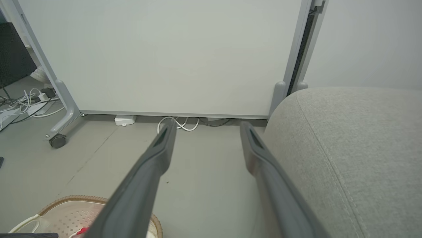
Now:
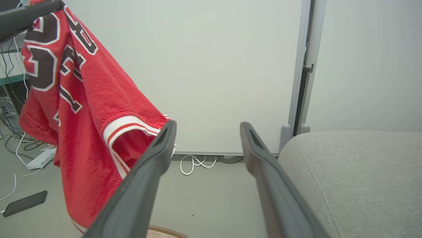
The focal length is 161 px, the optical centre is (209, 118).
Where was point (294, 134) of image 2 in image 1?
[288, 93]
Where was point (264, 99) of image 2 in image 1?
[258, 47]
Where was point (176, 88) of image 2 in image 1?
[144, 30]
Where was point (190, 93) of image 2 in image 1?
[163, 37]
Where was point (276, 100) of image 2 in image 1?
[272, 50]
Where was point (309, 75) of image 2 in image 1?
[317, 17]
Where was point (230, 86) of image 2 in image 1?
[215, 28]
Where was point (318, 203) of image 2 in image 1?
[328, 182]
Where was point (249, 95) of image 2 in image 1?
[238, 41]
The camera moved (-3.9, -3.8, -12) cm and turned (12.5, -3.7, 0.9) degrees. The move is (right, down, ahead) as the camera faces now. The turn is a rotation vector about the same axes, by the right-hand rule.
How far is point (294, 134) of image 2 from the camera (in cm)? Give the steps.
Same point in image 1: (288, 93)
Lens distortion: small
With the camera's turn undone = (288, 93) rotated by (-12.5, 3.7, -0.9) degrees = (300, 127)
Disparity in y = 127 - 134 = -7 px, too small to triangulate
Estimated depth ~ 75.1 cm
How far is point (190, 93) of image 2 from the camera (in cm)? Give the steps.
Same point in image 1: (163, 37)
Lens distortion: small
With the camera's turn undone = (163, 37) rotated by (-12.5, 3.7, -0.9) degrees = (176, 79)
Disparity in x = 176 - 190 = -14 px
Pixels from centre = 176 - 209 = -33 px
Depth = (focal length * move right - pixels from centre * move ahead) / disparity = (161 * (-3.9) - (-33) * (-12)) / (-14) = (-627.9 - 396) / (-14) = -1023.9 / (-14) = 73.1 cm
